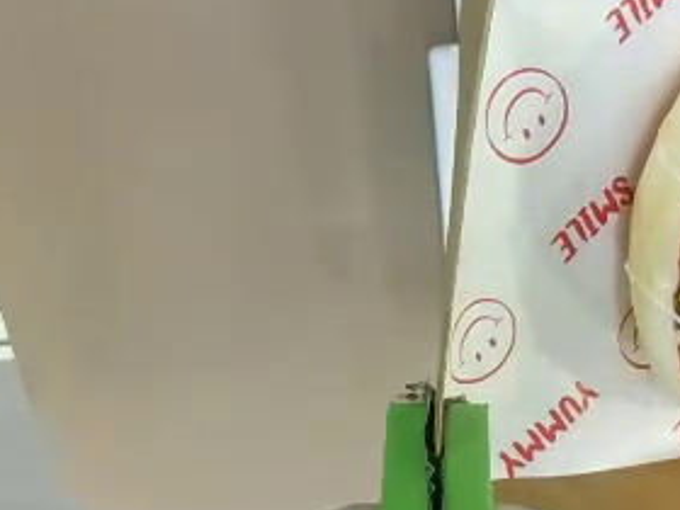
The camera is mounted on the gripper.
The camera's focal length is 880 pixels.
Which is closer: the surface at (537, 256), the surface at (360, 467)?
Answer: The surface at (537, 256)
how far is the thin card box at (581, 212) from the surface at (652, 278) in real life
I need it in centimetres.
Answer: Roughly 1.9 cm
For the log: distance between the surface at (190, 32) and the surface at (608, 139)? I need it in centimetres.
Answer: Roughly 31.0 cm
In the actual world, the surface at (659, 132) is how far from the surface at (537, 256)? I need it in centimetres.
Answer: Roughly 3.4 cm
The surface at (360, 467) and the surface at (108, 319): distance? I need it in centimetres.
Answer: Roughly 18.1 cm
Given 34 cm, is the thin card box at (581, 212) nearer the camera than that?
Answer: Yes
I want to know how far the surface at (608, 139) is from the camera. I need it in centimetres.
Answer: Roughly 16.5 cm
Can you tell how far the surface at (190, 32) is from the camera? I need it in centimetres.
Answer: Roughly 43.3 cm
